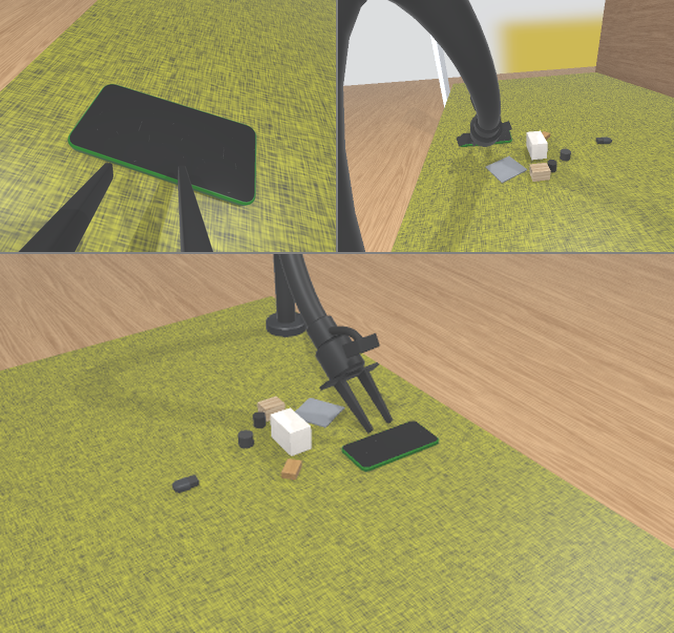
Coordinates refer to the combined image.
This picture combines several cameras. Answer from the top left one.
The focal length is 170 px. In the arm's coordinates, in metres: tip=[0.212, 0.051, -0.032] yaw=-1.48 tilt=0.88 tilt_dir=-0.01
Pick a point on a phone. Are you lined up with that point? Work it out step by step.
Phone: at (169, 142)
Going straight down, the gripper lands at: (145, 177)
Gap right in the picture ≈ 0.018 m
Gap up in the picture ≈ 0.030 m
Picture right, in the arm's axes = (cos(yaw), sin(yaw)) = (cos(-1.48), sin(-1.48)) = (0.091, -0.996)
Picture up, in the arm's axes = (-sin(yaw), cos(yaw)) = (0.996, 0.091)
Move = gap right · picture right + gap up · picture up = 0.018 · (0.091, -0.996) + 0.030 · (0.996, 0.091) = (0.032, -0.015) m
Goal = tip + move = (0.212, 0.051) + (0.032, -0.015) = (0.244, 0.036) m
Distance to move = √(0.032² + (-0.015)²) = 0.035 m
Lined up (within 0.02 m)? 0.035 ≥ 0.02, so no
